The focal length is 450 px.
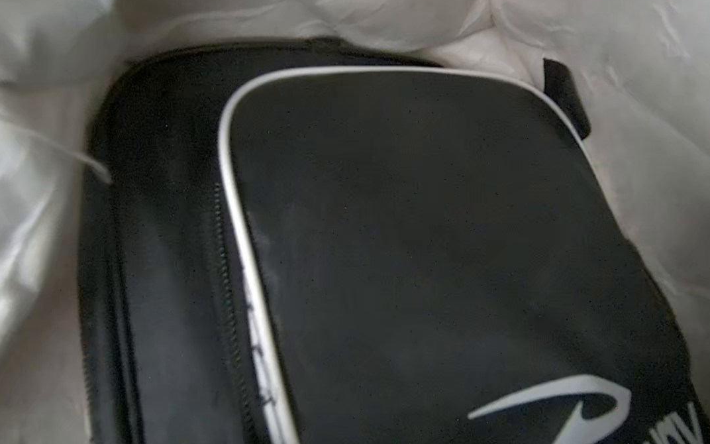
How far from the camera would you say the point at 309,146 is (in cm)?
13.8

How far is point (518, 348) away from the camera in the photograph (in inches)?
4.90

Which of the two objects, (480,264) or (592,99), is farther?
(592,99)

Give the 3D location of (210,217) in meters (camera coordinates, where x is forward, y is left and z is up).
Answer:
(0.129, 0.040, 0.001)

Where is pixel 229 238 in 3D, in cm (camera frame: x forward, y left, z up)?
(11.8, 3.2, -0.4)

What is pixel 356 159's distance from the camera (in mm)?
143

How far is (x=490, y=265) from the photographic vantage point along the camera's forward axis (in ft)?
0.458

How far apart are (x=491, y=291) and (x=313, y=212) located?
0.058 m

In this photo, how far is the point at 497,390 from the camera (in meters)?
0.117

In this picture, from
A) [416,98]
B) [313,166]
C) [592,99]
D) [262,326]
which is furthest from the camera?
[592,99]

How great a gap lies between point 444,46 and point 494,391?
0.161 m

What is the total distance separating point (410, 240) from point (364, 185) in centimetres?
2.1

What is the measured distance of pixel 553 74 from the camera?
212 mm

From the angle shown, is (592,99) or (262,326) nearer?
(262,326)

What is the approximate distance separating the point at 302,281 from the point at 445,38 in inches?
5.91

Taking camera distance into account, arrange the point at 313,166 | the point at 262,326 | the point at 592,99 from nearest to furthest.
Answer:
the point at 262,326 < the point at 313,166 < the point at 592,99

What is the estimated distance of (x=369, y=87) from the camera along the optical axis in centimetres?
15.7

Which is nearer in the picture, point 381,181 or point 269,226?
point 269,226

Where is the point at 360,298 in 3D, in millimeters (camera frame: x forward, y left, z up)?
(120, -2, -19)

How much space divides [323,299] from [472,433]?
0.161 feet

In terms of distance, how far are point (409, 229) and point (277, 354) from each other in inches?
2.10

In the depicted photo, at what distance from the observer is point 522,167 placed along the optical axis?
0.170 meters

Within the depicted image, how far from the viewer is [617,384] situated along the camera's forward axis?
0.422 feet
